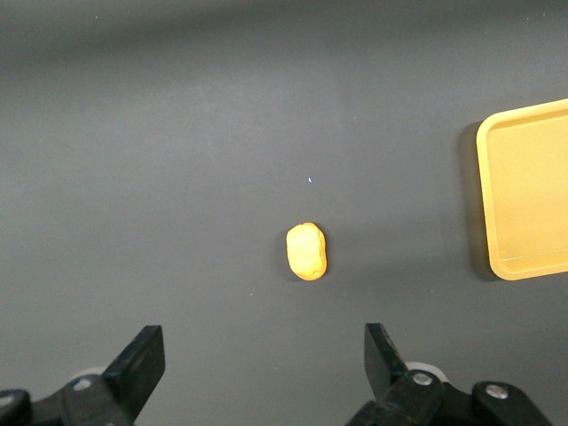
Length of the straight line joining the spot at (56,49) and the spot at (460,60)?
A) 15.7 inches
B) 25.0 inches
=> B) 25.0 inches
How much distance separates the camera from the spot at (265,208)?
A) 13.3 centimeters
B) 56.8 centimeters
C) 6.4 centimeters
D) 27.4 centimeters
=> B) 56.8 centimeters
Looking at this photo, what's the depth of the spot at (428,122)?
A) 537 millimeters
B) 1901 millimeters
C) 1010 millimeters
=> A) 537 millimeters
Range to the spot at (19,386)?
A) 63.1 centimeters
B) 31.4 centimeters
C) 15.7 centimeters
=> A) 63.1 centimeters
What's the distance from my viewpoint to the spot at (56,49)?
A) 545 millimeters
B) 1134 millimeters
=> A) 545 millimeters
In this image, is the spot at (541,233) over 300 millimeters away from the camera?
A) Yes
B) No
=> A) Yes
